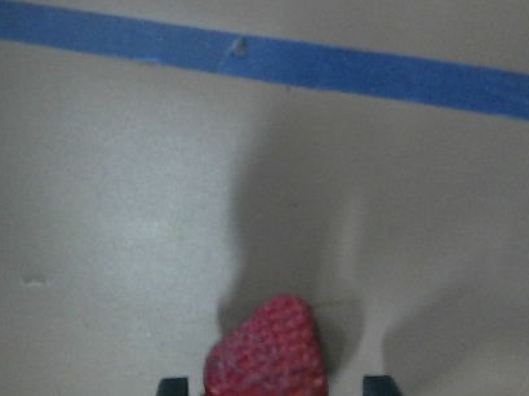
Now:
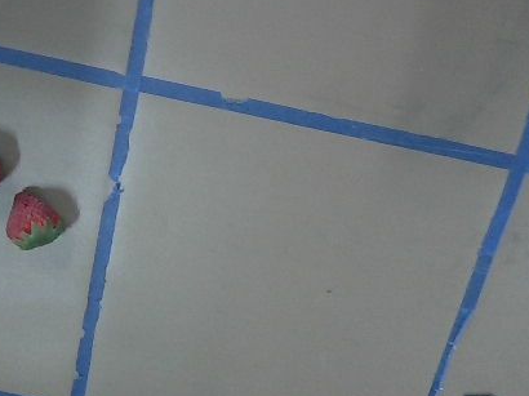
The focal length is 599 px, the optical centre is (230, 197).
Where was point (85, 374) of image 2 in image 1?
out of view
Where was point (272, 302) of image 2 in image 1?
out of view
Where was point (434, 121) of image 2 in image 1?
out of view
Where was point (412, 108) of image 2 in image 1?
out of view
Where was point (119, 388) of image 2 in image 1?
out of view
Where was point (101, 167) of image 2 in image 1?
out of view
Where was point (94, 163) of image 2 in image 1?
out of view
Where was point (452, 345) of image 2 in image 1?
out of view
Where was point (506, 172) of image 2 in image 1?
out of view
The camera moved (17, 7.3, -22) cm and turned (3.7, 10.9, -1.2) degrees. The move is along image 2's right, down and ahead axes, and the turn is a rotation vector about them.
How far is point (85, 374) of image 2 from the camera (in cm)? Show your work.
Match in image 1: out of view, so can't triangulate
Depth by eye ≈ 41.5 cm
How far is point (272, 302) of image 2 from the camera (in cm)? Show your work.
Match in image 1: out of view, so can't triangulate
Depth by eye ≈ 39.7 cm
